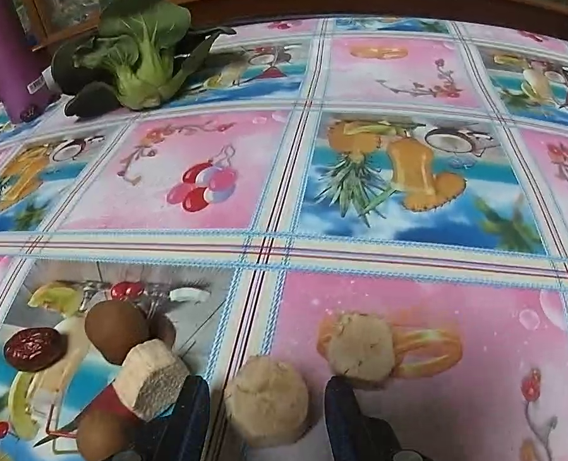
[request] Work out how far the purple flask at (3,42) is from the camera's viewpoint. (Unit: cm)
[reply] The depth is 32.2 cm.
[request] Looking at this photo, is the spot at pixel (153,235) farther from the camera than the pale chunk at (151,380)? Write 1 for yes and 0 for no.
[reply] 1
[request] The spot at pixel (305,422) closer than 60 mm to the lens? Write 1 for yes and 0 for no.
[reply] 0
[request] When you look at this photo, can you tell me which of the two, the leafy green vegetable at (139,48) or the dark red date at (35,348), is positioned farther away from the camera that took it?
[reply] The leafy green vegetable lies farther out.
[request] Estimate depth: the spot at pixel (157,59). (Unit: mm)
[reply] I'd say 291 mm.
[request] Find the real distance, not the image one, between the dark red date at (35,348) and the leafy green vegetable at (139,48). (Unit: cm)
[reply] Straight line: 24.8 cm.
